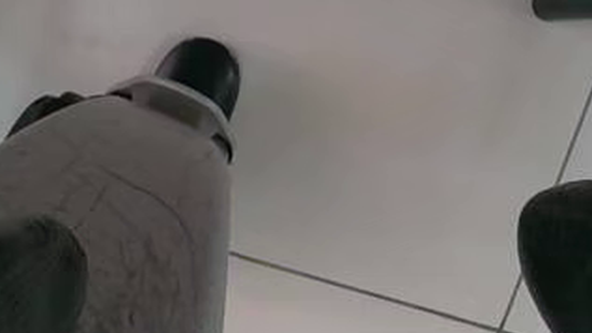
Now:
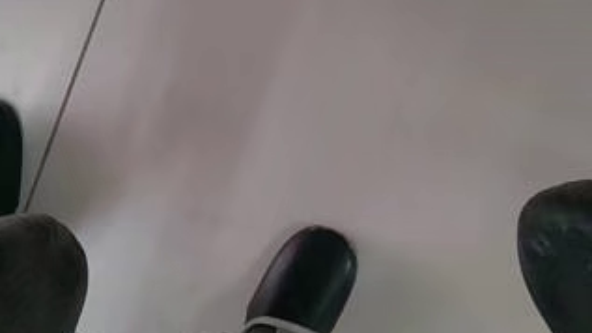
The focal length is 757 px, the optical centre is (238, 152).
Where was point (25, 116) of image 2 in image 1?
out of view
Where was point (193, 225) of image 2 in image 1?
[65, 47]
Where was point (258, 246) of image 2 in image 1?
[136, 63]
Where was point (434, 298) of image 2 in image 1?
[317, 104]
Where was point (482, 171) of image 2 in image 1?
out of view
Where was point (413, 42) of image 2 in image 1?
out of view
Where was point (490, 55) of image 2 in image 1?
out of view
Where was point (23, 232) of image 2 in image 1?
on the gripper
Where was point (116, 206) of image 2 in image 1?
out of view
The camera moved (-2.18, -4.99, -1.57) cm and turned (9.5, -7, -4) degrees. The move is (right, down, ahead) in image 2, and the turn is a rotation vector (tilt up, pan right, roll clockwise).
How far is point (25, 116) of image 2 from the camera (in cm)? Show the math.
In image 1: out of view, so can't triangulate
Estimated depth ≈ 64.7 cm
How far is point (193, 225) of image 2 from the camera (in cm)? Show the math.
In image 1: (65, 47)
Lens distortion: small
Without the rotation = (65, 47) rotated by (-9.5, 7, 4) degrees = (165, 166)
Disparity in y = 166 - 225 = -59 px
Pixels from centre = 166 - 152 = 14 px
Depth = (focal length * move down - pixels from centre * move ahead) / disparity = (757 * (-4.99) - 14 * (-1.57)) / (-59) = (-3777.43 - (-21.98)) / (-59) = -3755.45 / (-59) = 63.7 cm
